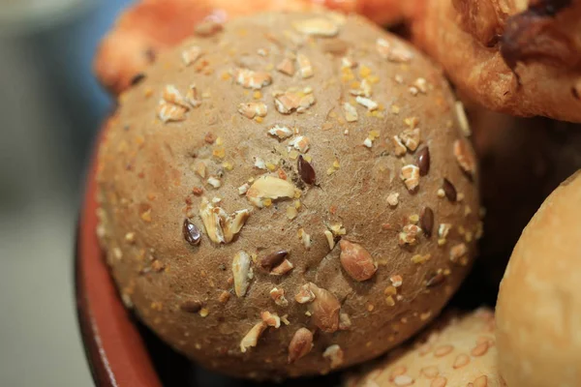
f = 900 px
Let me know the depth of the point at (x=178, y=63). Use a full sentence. From the viewpoint of this photo, the point at (x=178, y=63) is 20.8 centimeters away.
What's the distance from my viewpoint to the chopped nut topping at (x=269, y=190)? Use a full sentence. Seen from the camera, the chopped nut topping at (x=269, y=190) lies at a depth of 18.4 centimeters.
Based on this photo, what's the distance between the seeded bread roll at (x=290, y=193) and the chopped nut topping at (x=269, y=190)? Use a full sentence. From the seeded bread roll at (x=290, y=193) to the chopped nut topping at (x=269, y=190) it is 0.4 centimeters.
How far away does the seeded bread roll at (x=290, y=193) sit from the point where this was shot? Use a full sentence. The seeded bread roll at (x=290, y=193) lies at roughly 18.4 centimeters from the camera.
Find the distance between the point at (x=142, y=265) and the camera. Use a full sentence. From the lens, the point at (x=142, y=265) is about 19.7 centimeters away.
